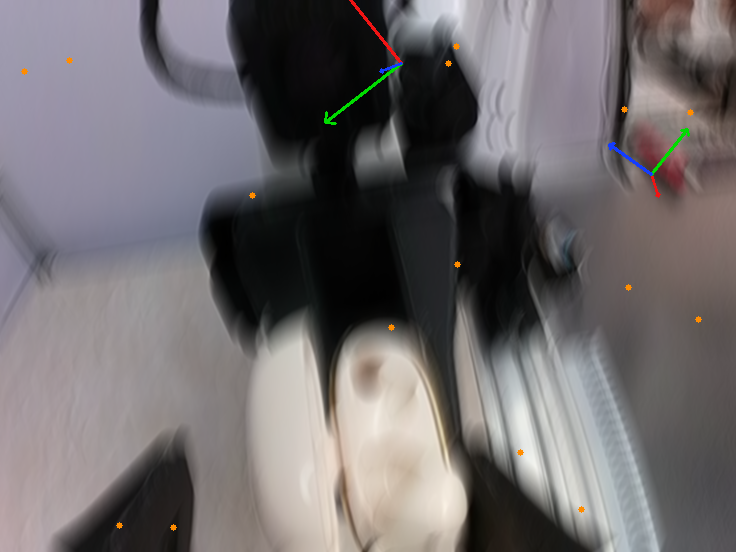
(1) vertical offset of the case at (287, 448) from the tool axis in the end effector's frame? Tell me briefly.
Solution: I'd say 18 mm up.
